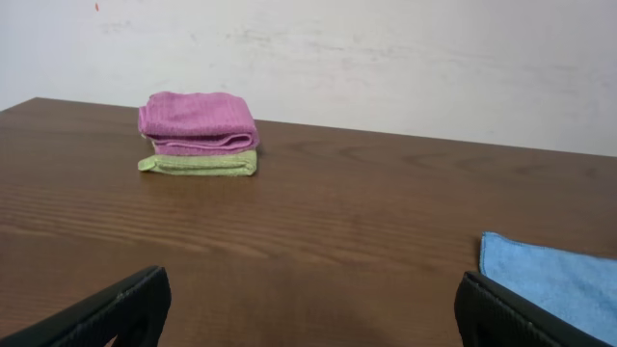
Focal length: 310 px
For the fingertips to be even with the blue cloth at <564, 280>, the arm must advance 18.0 centimeters.
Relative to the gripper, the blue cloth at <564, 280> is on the right.
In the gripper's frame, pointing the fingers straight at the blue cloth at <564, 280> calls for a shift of 27.4 centimeters to the right and 17.7 centimeters down.
